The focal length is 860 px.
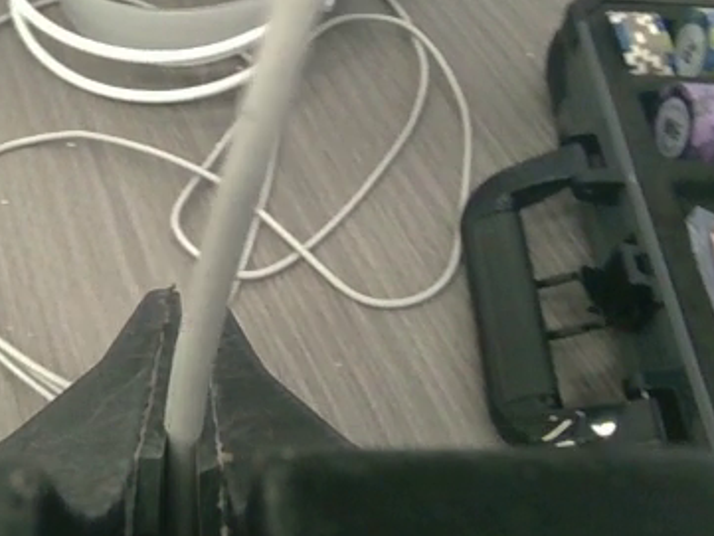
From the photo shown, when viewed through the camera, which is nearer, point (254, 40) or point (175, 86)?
point (254, 40)

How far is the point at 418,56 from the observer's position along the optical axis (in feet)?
1.564

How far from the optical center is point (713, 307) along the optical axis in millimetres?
351

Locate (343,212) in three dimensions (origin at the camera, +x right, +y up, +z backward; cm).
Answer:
(-0.8, 2.6, -40.5)

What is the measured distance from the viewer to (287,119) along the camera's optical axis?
0.430 m

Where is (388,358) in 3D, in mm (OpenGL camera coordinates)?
(11, -38, -371)

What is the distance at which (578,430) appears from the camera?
0.336 metres

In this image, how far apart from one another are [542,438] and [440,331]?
65 mm

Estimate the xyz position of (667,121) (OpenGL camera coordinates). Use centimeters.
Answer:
(13.5, 6.6, -40.8)

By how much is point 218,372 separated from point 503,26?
1.428 feet

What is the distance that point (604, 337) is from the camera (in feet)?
1.240

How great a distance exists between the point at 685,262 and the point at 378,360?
0.409ft

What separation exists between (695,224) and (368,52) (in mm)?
189

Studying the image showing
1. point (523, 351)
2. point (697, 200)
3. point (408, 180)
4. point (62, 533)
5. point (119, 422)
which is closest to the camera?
point (62, 533)

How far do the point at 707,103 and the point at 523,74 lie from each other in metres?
0.115

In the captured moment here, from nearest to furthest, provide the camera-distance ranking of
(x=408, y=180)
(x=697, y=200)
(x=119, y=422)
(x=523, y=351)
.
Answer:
(x=119, y=422) < (x=523, y=351) < (x=697, y=200) < (x=408, y=180)

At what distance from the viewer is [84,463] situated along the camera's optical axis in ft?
0.251

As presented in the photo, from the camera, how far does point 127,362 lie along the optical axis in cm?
10.8

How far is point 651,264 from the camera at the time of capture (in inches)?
14.08

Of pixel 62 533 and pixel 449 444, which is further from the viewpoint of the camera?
pixel 449 444

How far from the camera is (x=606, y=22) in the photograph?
43.6 cm

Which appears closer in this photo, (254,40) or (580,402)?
(580,402)

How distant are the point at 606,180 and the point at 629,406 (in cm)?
9.9
